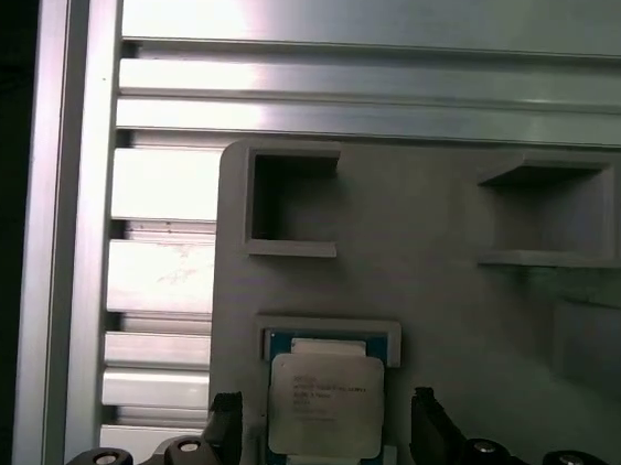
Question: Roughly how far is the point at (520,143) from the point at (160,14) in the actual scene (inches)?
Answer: ~6.7 inches.

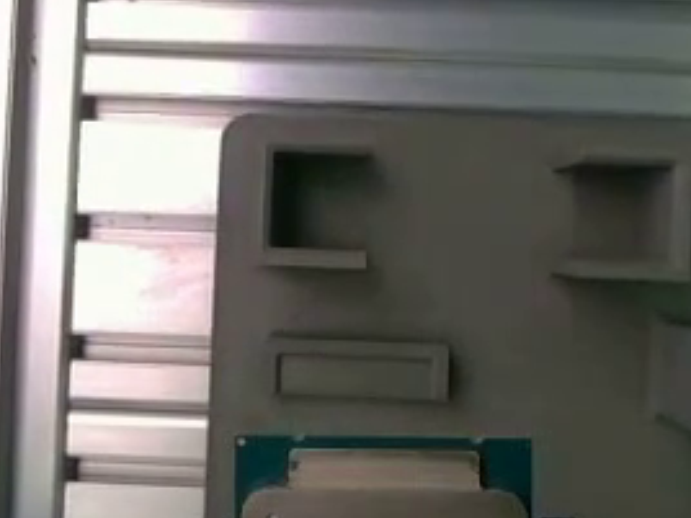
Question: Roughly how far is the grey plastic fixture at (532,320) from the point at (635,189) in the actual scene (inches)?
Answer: ~2.1 inches.

